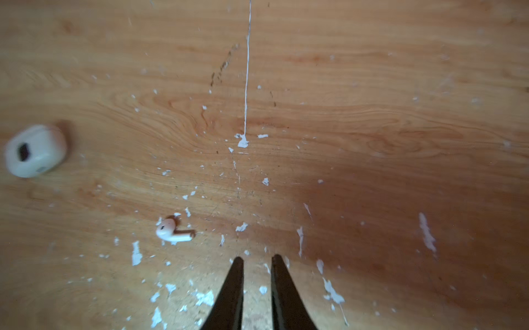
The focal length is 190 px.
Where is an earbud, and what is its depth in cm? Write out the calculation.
Location: (166, 233)
Endpoints: (160, 224), (183, 241)
Span in pixels = √((183 - 160)² + (241 - 224)²) = 29 px
Physical span ≈ 2.5 cm
Depth = focal length · physical span / span in pixels = 190 · 2.5 / 29 = 16.4 cm
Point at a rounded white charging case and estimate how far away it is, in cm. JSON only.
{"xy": [41, 139], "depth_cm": 18.9}
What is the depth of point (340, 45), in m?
0.202
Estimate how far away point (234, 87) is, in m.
0.204
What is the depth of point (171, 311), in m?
0.159
